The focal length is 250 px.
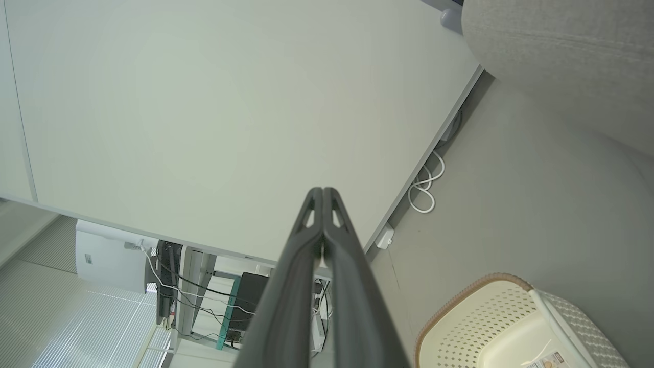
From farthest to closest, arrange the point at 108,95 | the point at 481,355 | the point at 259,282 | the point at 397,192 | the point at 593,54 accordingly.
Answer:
1. the point at 259,282
2. the point at 397,192
3. the point at 108,95
4. the point at 481,355
5. the point at 593,54

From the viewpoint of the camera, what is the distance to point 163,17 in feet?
1.835

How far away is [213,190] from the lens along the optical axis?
814 mm

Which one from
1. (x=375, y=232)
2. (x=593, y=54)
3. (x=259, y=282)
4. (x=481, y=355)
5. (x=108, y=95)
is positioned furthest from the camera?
(x=259, y=282)

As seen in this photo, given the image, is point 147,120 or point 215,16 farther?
point 147,120

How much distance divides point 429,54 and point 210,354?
2.969m

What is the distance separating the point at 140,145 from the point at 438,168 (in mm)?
921

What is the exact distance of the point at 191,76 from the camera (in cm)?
62.9

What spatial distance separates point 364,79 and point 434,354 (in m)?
0.649

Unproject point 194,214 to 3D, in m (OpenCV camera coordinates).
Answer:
(-0.448, 0.109, 0.859)

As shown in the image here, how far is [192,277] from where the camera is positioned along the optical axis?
1157 millimetres

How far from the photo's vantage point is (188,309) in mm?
1364

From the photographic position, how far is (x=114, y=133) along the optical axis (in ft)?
2.281

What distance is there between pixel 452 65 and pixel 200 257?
122.5cm

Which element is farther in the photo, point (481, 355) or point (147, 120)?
point (147, 120)

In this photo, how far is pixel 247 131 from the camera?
71.5cm

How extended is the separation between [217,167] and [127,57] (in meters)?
0.350

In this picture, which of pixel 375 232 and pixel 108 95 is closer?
pixel 108 95

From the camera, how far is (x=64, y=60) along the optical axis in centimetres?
58.5

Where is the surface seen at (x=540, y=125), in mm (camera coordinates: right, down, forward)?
(476, -126, 531)

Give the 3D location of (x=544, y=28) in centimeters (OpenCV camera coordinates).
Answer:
(19.8, -13.8, 21.1)

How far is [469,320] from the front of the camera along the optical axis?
1.505 ft

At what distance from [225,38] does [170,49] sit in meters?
0.137
